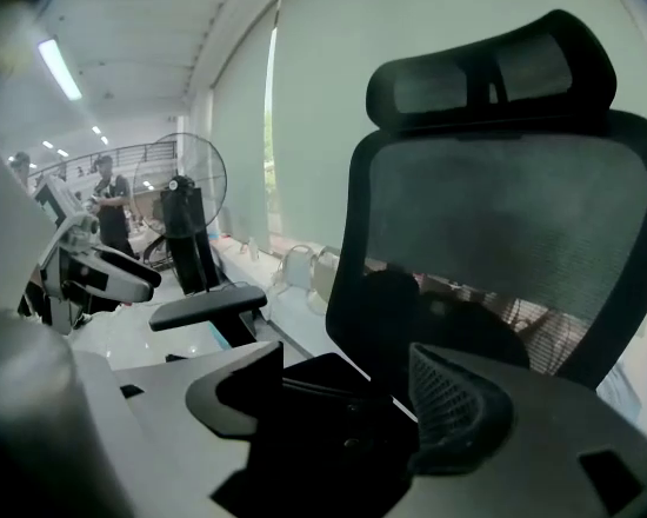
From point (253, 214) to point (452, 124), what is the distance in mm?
1469

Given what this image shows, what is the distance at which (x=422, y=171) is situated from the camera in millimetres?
261

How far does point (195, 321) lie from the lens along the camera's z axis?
30.3 cm

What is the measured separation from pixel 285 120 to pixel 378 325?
1122mm

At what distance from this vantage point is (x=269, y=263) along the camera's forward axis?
51.36 inches

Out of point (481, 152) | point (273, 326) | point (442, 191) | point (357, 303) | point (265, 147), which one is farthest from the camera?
point (273, 326)

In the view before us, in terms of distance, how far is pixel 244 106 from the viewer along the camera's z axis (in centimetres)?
118.5

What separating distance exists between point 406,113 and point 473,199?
0.626ft

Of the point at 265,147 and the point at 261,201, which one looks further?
the point at 261,201

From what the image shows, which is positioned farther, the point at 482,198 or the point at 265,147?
the point at 265,147

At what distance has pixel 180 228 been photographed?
1.319 m

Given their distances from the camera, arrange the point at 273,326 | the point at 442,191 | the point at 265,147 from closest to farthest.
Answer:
the point at 442,191 < the point at 265,147 < the point at 273,326

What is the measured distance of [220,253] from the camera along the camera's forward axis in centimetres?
184.9

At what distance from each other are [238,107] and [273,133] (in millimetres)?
813

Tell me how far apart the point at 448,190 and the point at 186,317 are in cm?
51.1

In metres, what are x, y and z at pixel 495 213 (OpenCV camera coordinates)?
(0.235, -0.063, 0.175)

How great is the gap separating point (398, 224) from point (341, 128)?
0.576 metres

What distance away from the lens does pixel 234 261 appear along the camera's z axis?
151.1 centimetres

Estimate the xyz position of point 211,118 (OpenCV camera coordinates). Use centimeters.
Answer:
(-164.1, -194.8, 193.3)

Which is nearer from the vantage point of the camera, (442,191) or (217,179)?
(442,191)

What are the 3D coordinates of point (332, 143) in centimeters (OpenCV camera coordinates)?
(2.9, -50.3, 69.0)

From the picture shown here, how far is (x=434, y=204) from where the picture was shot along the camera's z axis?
9.99 inches

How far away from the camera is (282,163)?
97.2 cm
